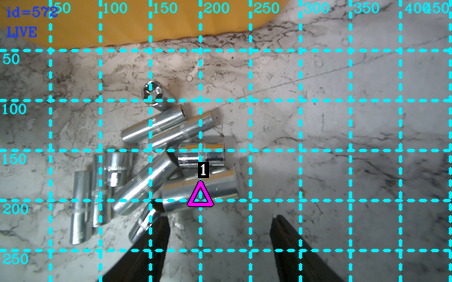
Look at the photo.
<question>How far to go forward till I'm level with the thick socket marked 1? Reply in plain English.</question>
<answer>The fingertips would draw even with the thick socket marked 1 after a forward move of 0.4 inches.</answer>
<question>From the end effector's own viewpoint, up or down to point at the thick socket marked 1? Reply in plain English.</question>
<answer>As shown by the wrist cam, the gripper reaches the thick socket marked 1 in aim by moving up.</answer>
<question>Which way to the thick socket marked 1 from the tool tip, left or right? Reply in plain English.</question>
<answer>Horizontally, the thick socket marked 1 is offset from the gripper to the left.</answer>
